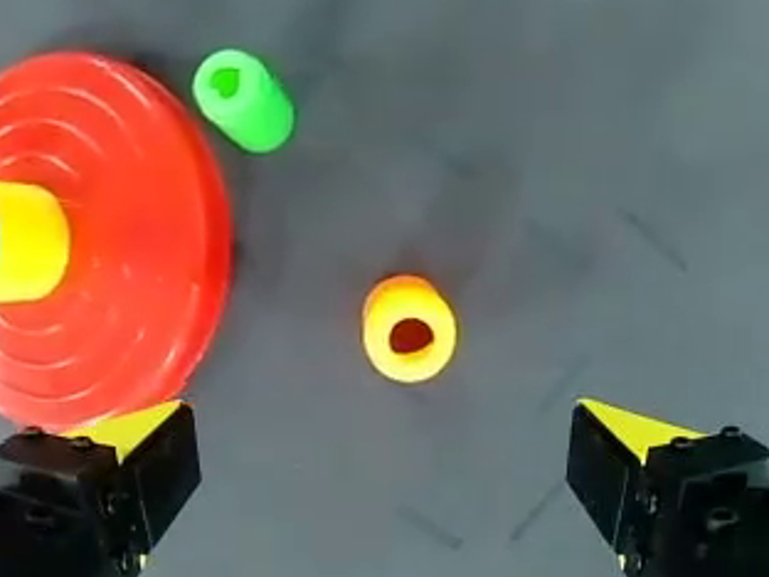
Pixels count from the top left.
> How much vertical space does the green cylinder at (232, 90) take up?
About 5.1 centimetres
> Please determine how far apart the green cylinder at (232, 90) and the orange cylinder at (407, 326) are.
About 9.5 centimetres
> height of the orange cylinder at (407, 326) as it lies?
About 5.3 centimetres
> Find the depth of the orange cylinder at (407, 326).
About 15.9 centimetres
